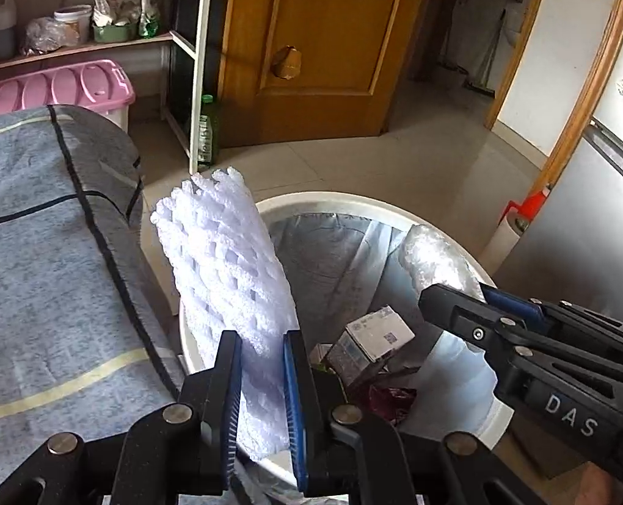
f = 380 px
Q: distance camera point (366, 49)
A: around 127.6 centimetres
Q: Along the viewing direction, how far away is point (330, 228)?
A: around 33.2 centimetres
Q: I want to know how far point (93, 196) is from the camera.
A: around 26.0 centimetres
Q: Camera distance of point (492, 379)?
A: around 24.2 centimetres
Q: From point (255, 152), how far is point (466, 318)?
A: around 125.5 centimetres
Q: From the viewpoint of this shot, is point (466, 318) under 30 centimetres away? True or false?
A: true
